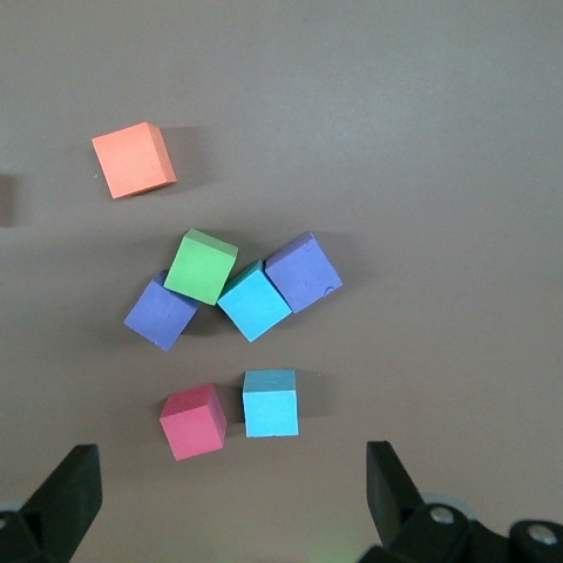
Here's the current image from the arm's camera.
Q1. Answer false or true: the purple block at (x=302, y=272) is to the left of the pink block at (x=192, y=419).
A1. false

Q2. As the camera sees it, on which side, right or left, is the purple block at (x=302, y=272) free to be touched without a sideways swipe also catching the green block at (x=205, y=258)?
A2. right

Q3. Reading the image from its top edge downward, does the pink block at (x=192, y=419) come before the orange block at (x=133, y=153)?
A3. no

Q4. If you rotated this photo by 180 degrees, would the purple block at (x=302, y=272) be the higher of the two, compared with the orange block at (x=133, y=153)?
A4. yes

